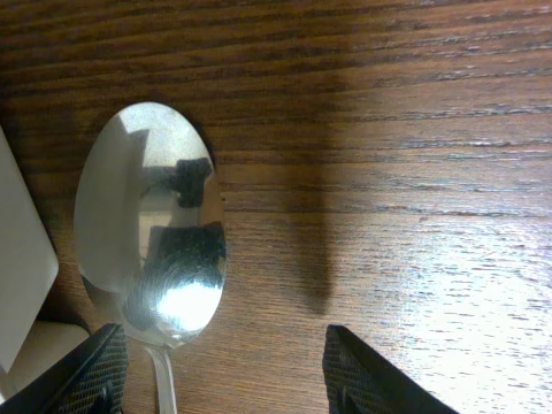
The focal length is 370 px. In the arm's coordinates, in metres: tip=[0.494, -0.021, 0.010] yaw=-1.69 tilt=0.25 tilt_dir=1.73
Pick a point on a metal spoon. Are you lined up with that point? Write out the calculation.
Metal spoon: pixel (151, 247)
Spot straight below the gripper: (233, 300)
Error right in the image: about -0.021 m
Error up in the image: about 0.019 m
Image right, in the arm's axes = (cos(yaw), sin(yaw)) = (cos(-1.69), sin(-1.69)) = (-0.119, -0.993)
Image up, in the arm's axes = (-sin(yaw), cos(yaw)) = (0.993, -0.119)
Move = error right * image right + error up * image up = -0.021 * (-0.119, -0.993) + 0.019 * (0.993, -0.119) = (0.021, 0.019) m
Target = tip + move = (0.494, -0.021) + (0.021, 0.019) = (0.515, -0.002) m
Length of the move = sqrt(0.021^2 + 0.019^2) = 0.028 m
Lined up (within 0.02 m)? 0.028 >= 0.02, so no
